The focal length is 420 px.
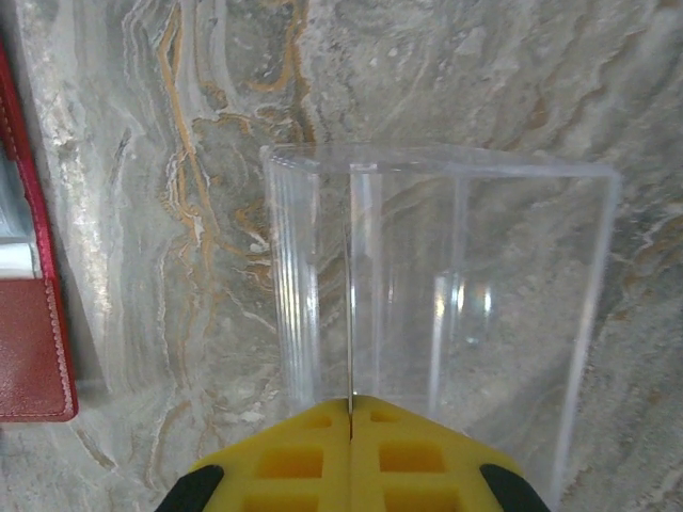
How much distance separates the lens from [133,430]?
17.9cm

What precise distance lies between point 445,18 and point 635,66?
0.222 feet

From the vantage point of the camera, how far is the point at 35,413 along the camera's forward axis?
163 mm

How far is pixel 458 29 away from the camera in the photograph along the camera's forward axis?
13.4cm

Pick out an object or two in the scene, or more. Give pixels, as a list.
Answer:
- clear plastic box (480, 277)

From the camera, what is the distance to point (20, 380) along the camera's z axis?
6.27 inches

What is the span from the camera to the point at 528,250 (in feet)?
0.524

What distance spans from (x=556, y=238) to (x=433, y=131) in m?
0.064

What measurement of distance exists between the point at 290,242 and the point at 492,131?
0.268ft

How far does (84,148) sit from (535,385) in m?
0.199

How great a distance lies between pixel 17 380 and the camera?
159mm

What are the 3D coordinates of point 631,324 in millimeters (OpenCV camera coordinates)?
(121, 29, 173)

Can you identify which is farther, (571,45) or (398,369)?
(398,369)

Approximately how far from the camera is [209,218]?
0.493ft

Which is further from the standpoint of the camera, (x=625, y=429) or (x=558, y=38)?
(x=625, y=429)

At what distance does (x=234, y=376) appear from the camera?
0.172 metres

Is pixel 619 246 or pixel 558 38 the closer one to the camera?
pixel 558 38

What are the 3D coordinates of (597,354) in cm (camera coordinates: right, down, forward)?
(10.9, 4.2, 17.7)
